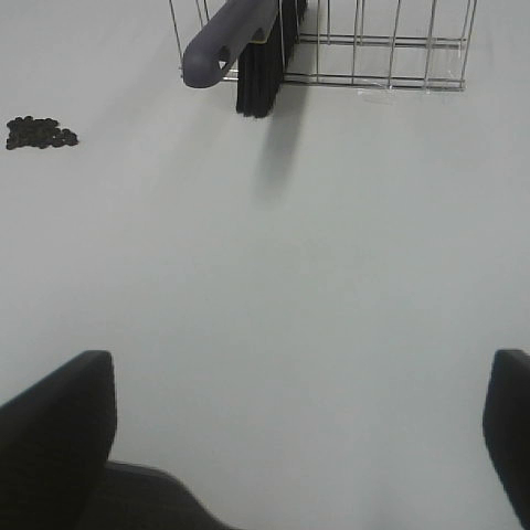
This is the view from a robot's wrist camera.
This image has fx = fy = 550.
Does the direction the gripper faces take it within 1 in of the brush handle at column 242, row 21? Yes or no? no
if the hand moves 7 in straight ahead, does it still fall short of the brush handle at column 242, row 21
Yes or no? yes
